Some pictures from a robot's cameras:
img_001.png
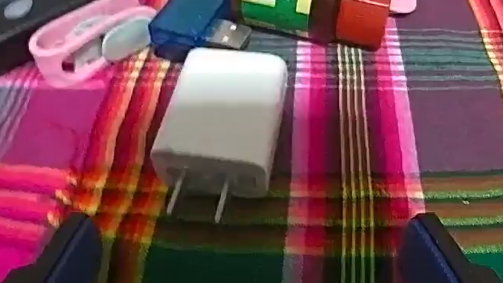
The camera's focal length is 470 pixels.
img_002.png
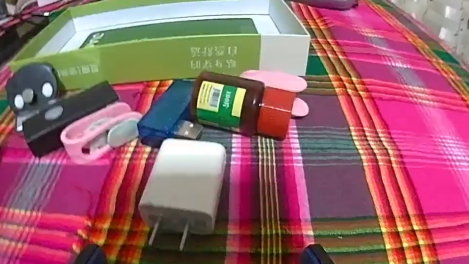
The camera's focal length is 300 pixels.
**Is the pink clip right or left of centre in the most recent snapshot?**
Left.

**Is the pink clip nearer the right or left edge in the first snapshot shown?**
Left.

